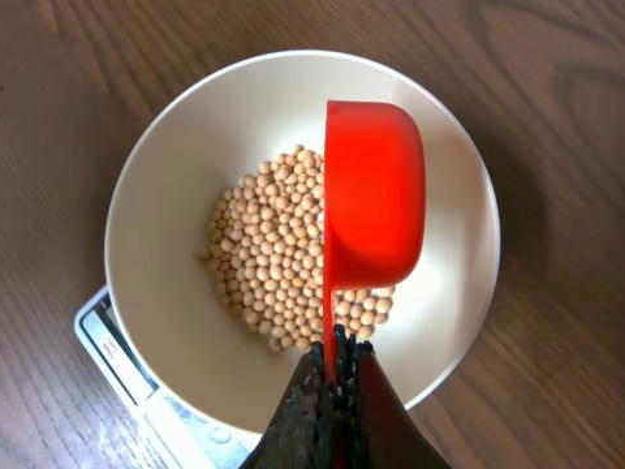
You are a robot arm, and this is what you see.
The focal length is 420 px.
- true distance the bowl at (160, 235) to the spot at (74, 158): 15 centimetres
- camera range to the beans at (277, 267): 23 centimetres
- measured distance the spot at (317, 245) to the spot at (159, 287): 8 centimetres
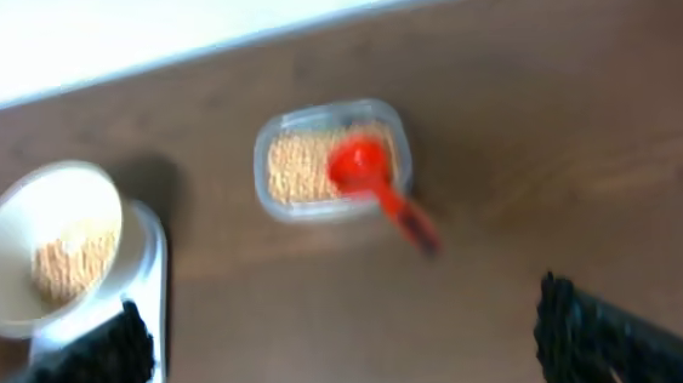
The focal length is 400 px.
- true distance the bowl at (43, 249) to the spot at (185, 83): 29 centimetres
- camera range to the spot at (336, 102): 52 centimetres
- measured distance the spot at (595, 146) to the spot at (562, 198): 8 centimetres
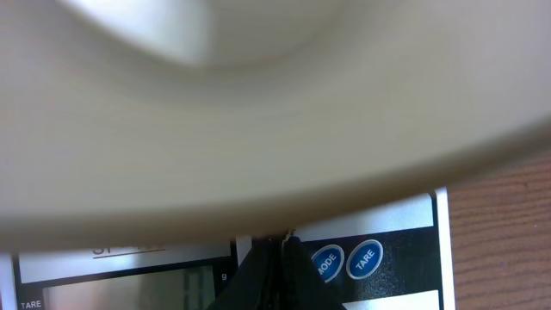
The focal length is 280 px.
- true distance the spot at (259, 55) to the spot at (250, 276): 8 centimetres
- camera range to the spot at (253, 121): 11 centimetres
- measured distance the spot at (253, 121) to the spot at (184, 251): 5 centimetres
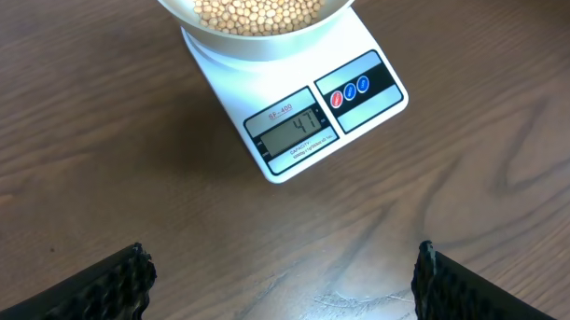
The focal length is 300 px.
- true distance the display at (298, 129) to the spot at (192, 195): 11 centimetres
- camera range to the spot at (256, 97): 27 centimetres
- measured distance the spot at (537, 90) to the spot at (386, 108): 17 centimetres
